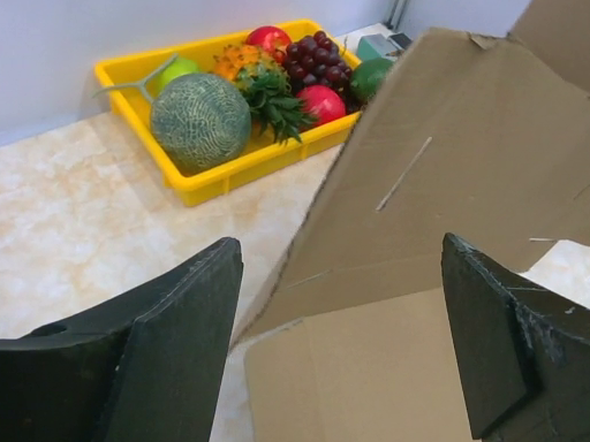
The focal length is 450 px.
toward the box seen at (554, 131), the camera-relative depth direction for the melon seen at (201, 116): closer
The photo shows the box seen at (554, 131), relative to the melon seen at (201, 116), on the right.
